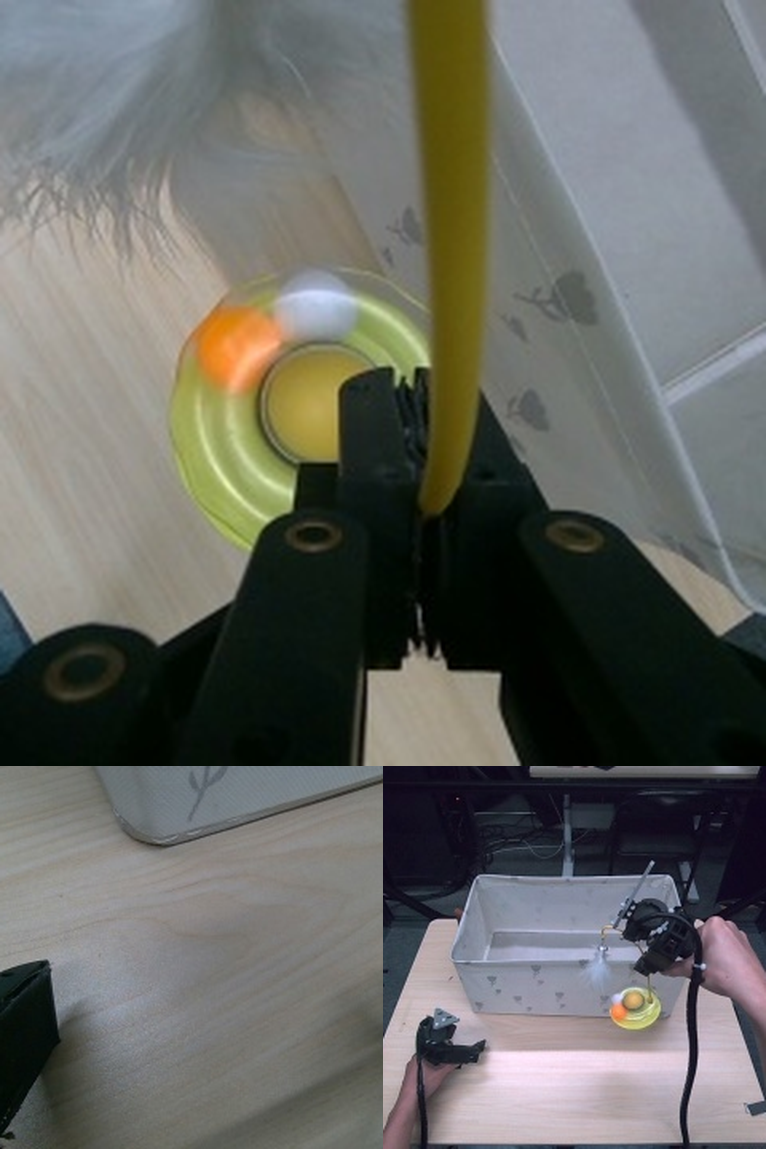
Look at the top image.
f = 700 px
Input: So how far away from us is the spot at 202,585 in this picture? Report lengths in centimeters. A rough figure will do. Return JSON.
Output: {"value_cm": 38}
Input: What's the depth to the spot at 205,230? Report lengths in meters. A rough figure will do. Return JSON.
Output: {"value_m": 0.37}
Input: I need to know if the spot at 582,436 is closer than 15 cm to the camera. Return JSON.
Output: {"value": false}
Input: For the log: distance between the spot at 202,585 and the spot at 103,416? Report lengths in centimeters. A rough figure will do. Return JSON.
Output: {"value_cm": 11}
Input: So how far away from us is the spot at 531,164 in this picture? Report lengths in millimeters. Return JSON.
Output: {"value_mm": 210}
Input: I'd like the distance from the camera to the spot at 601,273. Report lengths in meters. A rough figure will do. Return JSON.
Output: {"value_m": 0.21}
